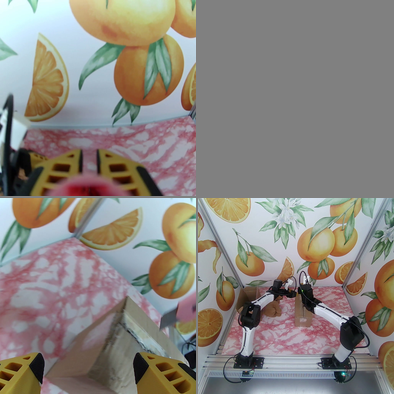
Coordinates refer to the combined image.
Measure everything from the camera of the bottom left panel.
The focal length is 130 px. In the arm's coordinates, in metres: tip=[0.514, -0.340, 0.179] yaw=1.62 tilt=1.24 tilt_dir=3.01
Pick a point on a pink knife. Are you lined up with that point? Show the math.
Pink knife: at (195, 310)
Where the gripper would land if it went straight down: (41, 373)
Error right in the picture ≈ 0.066 m
Error up in the picture ≈ 0.014 m
Picture right, in the arm's axes = (cos(yaw), sin(yaw)) = (cos(1.62), sin(1.62)) = (-0.049, 0.999)
Picture up, in the arm's axes = (-sin(yaw), cos(yaw)) = (-0.999, -0.049)
Move = error right * picture right + error up * picture up = 0.066 * (-0.049, 0.999) + 0.014 * (-0.999, -0.049) = (-0.017, 0.065) m
Target = tip + move = (0.514, -0.340) + (-0.017, 0.065) = (0.497, -0.275) m
Length of the move = sqrt((-0.017)^2 + 0.065^2) = 0.067 m
Lined up (within 0.02 m)? 0.067 >= 0.02, so no
